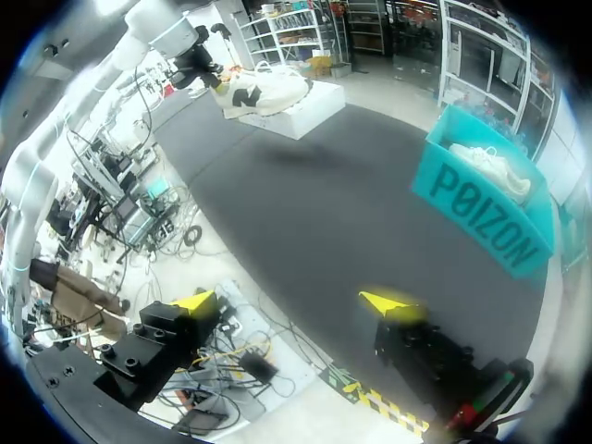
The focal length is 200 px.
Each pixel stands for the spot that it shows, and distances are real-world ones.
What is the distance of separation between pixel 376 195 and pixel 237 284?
3.459 ft

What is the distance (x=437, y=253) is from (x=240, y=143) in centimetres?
71.5

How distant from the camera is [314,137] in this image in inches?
23.32

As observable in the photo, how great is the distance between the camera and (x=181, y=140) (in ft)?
2.932

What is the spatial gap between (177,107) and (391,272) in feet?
6.960

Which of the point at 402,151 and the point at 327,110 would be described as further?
the point at 327,110

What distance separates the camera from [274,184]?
52.3 centimetres

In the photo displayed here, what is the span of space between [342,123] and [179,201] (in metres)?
1.812

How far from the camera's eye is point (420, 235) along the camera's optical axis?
354 mm

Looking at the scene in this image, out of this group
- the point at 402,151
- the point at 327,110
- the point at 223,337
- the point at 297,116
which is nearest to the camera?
the point at 402,151

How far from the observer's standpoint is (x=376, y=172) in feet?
1.522

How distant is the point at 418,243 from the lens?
347 mm

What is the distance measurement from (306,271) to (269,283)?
8.0cm

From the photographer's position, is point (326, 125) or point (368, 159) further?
point (326, 125)

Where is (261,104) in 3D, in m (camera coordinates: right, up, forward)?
(-0.068, 0.287, 0.405)

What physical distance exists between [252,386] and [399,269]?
0.958 m

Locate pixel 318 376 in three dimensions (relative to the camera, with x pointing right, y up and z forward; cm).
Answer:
(15.5, -80.8, 80.2)

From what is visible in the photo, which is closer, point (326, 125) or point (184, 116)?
point (326, 125)

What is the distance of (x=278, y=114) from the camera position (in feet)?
1.837

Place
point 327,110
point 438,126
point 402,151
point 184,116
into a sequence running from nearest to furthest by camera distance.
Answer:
1. point 438,126
2. point 402,151
3. point 327,110
4. point 184,116

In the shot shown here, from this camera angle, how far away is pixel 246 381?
2.527ft

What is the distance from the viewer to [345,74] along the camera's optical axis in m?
2.615

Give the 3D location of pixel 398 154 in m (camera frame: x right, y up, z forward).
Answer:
(0.314, 0.201, 0.477)
